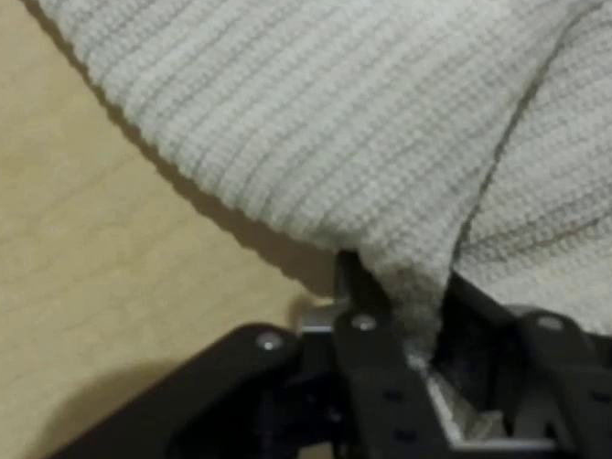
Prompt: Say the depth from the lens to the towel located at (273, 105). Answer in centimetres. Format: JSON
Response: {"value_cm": 15.3}

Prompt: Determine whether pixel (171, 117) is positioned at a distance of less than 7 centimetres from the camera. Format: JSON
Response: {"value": false}

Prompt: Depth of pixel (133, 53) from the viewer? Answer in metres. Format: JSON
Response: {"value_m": 0.154}

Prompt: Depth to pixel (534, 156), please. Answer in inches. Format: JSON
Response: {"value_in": 6.3}

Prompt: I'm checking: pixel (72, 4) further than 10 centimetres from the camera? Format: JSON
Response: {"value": true}

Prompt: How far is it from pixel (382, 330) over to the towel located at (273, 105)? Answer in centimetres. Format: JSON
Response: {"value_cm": 5.8}

